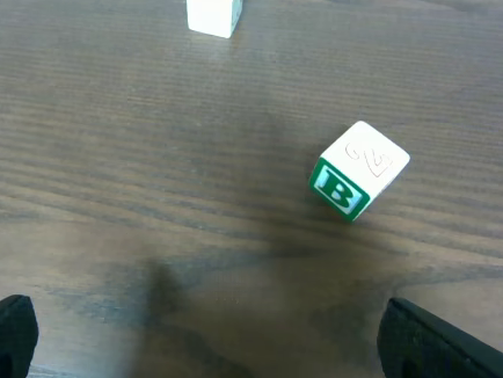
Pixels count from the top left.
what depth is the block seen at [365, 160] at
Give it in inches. approximately 7 inches
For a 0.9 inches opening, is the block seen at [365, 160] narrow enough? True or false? false
